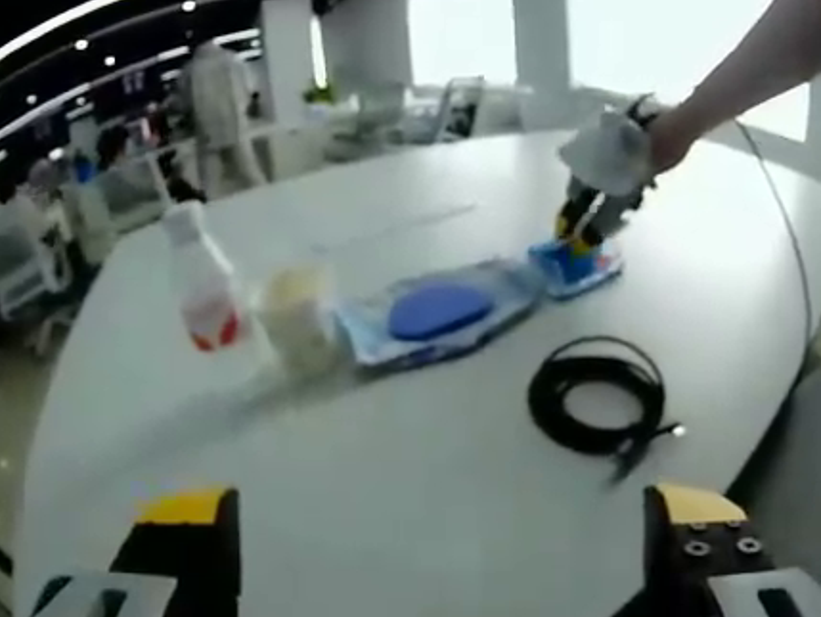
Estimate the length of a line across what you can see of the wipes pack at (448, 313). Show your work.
Actual span ≈ 20.3 cm
Opposite edges: (348, 337), (542, 292)
Span in the image = sqrt((542 - 348)^2 + (337 - 292)^2) = 199 px
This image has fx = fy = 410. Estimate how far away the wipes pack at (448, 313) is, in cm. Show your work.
Distance from the camera = focal length * actual span / span in the image = 410 * 20.3 / 199 = 41.8 cm
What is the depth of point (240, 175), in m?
2.49
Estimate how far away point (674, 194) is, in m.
0.74
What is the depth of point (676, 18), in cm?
160.2
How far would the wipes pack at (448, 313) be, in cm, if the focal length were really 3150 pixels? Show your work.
Distance from the camera = focal length * actual span / span in the image = 3150 * 20.3 / 199 = 321.3 cm
